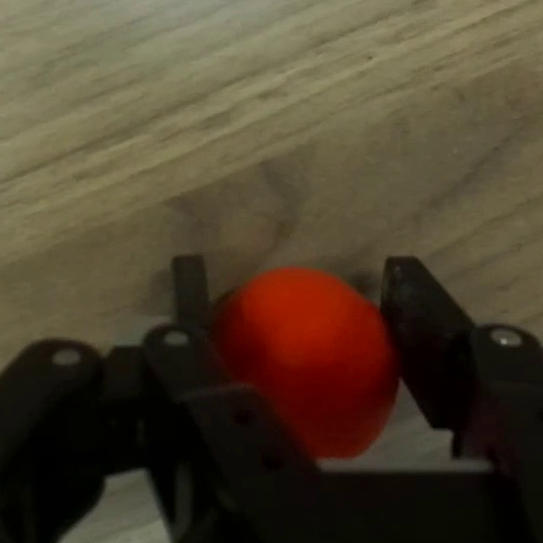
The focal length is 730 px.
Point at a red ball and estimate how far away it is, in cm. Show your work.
Pixel: (301, 330)
Edge pixels: (247, 282), (385, 425)
Size in the image = √((385 − 247)² + (425 − 282)²) = 199 px
True size ≈ 4.1 cm
Distance from the camera = focal length × true size ÷ size in the image = 730 × 4.1 ÷ 199 = 15.0 cm
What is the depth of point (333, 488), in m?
0.084
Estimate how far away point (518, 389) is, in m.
0.103
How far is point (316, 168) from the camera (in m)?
0.178
